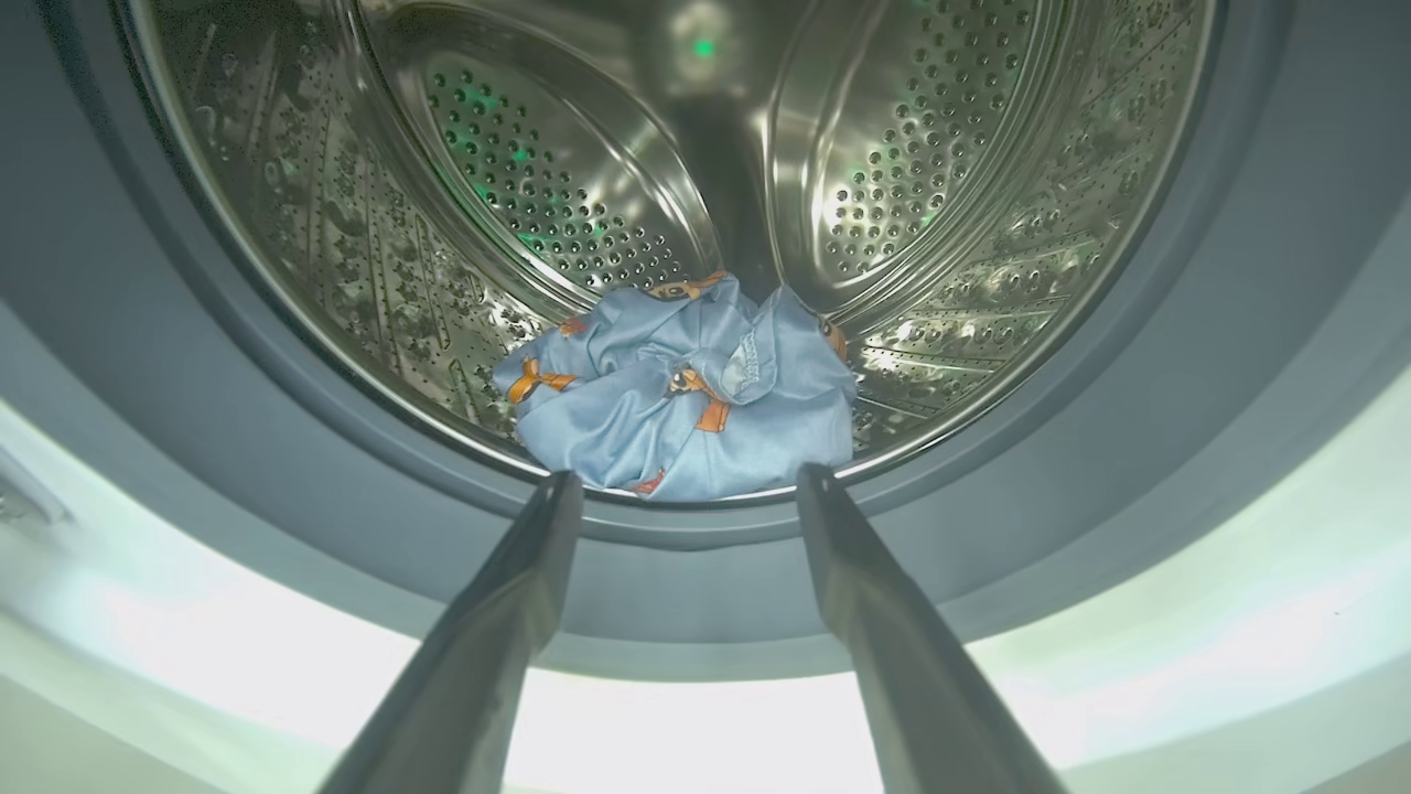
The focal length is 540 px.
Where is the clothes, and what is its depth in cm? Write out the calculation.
Location: (684, 409)
Endpoints: (516, 415), (847, 366)
Size in the image = √((847 − 516)² + (415 − 366)²) = 335 px
Real size ≈ 15.4 cm
Depth = focal length × real size ÷ size in the image = 540 × 15.4 ÷ 335 = 24.8 cm
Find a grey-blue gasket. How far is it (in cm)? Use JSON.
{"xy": [1268, 332], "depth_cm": 10.3}
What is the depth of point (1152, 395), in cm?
12.9
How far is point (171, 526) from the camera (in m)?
0.141
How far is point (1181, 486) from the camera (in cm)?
11.9
